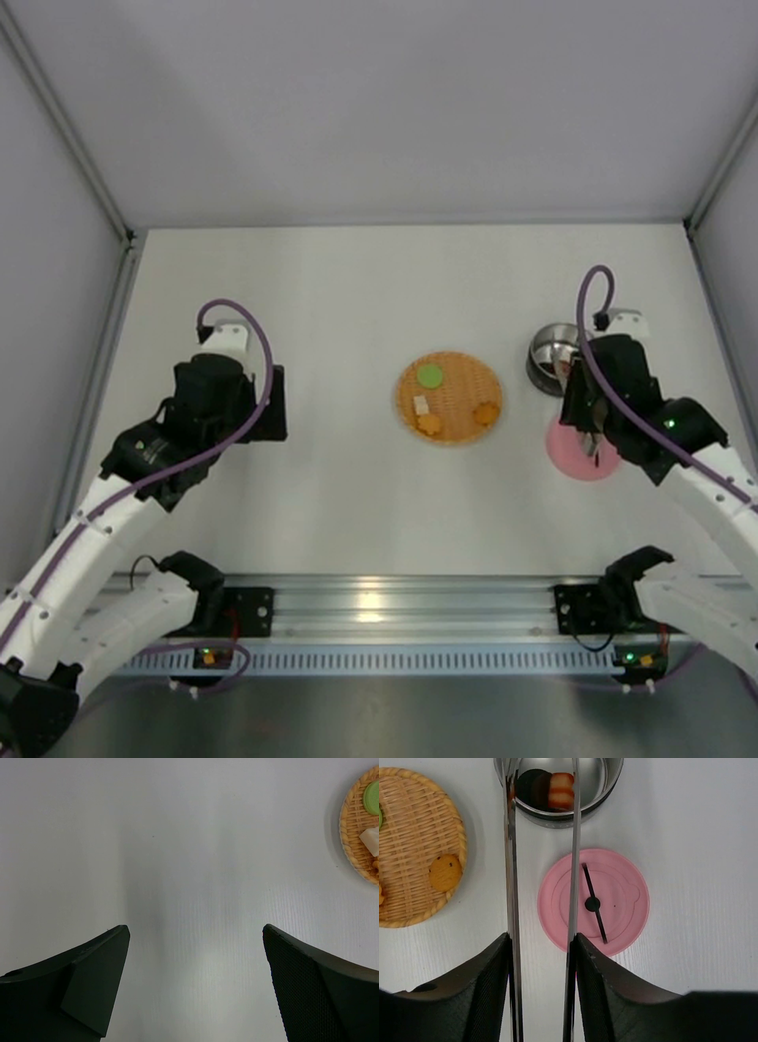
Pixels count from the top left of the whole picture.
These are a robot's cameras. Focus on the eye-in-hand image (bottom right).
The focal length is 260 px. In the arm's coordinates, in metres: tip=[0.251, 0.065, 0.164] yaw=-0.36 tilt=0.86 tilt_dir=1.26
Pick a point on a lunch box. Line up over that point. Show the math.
Lunch box: at (600, 781)
Where the gripper would land: (550, 918)
Gap right in the image ≈ 0.054 m
Gap up in the image ≈ 0.152 m
Image right, in the arm's axes = (cos(yaw), sin(yaw)) = (cos(-0.36), sin(-0.36)) = (0.936, -0.352)
Image up, in the arm's axes = (-sin(yaw), cos(yaw)) = (0.352, 0.936)
Move = gap right · image right + gap up · image up = 0.054 · (0.936, -0.352) + 0.152 · (0.352, 0.936) = (0.104, 0.123) m
Goal = tip + move = (0.251, 0.065) + (0.104, 0.123) = (0.355, 0.188) m
Length of the move = √(0.104² + 0.123²) = 0.161 m
Lined up to begin with (within 0.02 m)? 0.161 ≥ 0.02, so no
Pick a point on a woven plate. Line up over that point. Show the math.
Woven plate: at (409, 840)
Where the gripper would land: (550, 918)
Gap right in the image ≈ -0.165 m
Gap up in the image ≈ 0.089 m
Image right, in the arm's axes = (cos(yaw), sin(yaw)) = (cos(-0.36), sin(-0.36)) = (0.936, -0.352)
Image up, in the arm's axes = (-sin(yaw), cos(yaw)) = (0.352, 0.936)
Move = gap right · image right + gap up · image up = -0.165 · (0.936, -0.352) + 0.089 · (0.352, 0.936) = (-0.123, 0.141) m
Goal = tip + move = (0.251, 0.065) + (-0.123, 0.141) = (0.128, 0.206) m
Length of the move = √((-0.123)² + 0.141²) = 0.187 m
Lined up to begin with (within 0.02 m)? 0.187 ≥ 0.02, so no
